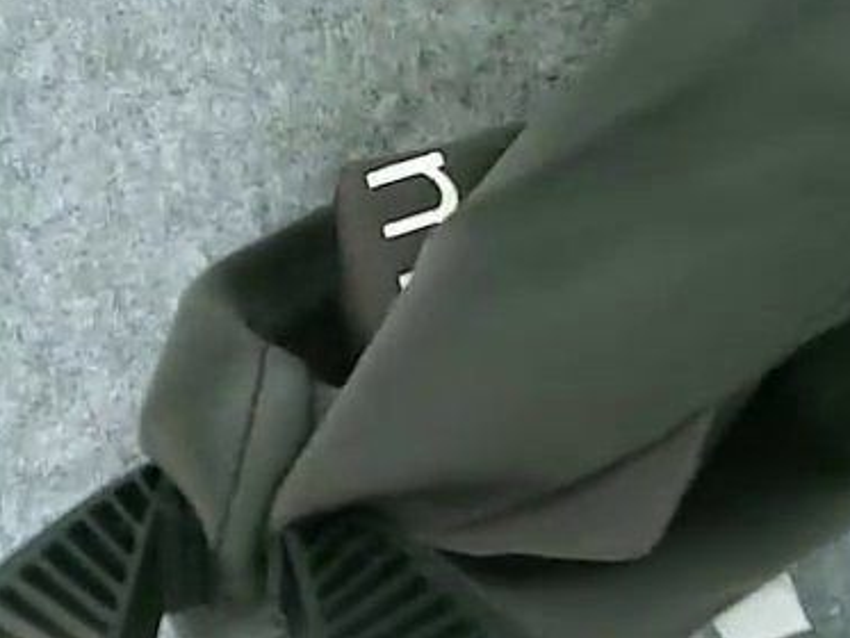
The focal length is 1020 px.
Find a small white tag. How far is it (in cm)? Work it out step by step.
Pixel: (771, 614)
Endpoints: (720, 634), (798, 602)
Size in the image = √((798 − 720)² + (634 − 602)²) = 84 px
Actual size ≈ 1.7 cm
Depth = focal length × actual size / size in the image = 1020 × 1.7 / 84 = 20.6 cm
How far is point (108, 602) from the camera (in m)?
0.10
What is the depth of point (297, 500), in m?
0.12
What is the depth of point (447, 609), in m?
0.10
